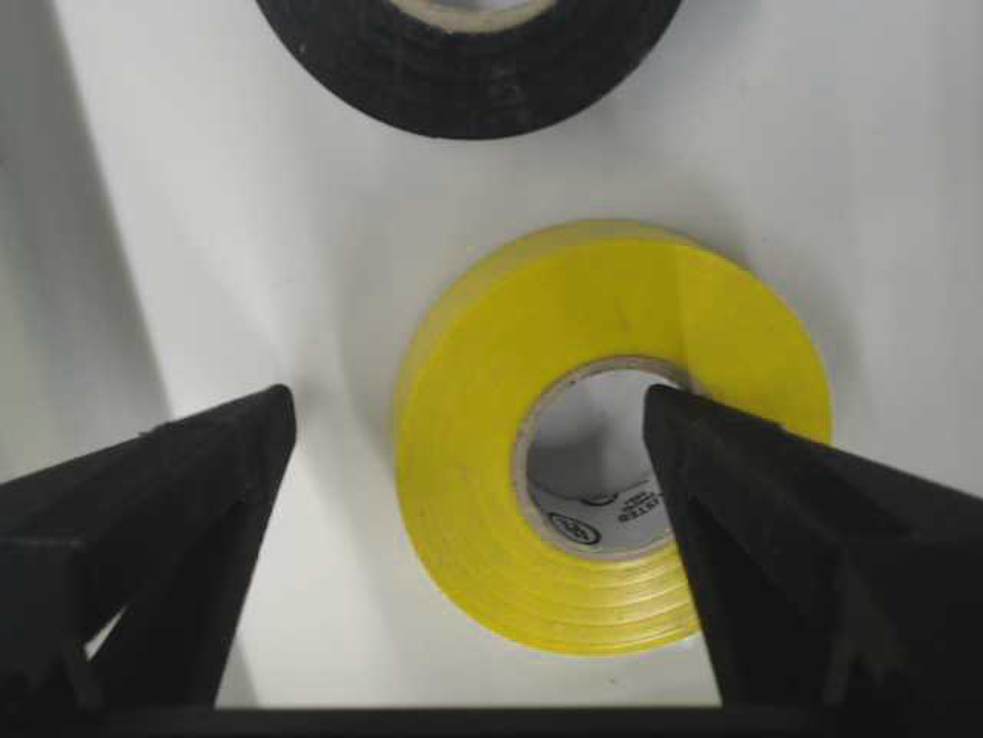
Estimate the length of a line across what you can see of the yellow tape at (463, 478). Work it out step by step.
True size ≈ 7.2 cm
Edges: (464, 611), (714, 254)
Size in the image = √((714 − 464)² + (611 − 254)²) = 436 px
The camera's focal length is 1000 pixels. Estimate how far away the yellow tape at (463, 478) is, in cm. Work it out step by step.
Depth = focal length × true size / size in the image = 1000 × 7.2 / 436 = 16.5 cm
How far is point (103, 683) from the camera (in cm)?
11.6
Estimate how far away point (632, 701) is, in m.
0.201
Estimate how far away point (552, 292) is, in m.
0.154
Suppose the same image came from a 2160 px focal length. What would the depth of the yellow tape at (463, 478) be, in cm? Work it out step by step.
Depth = focal length × true size / size in the image = 2160 × 7.2 / 436 = 35.7 cm
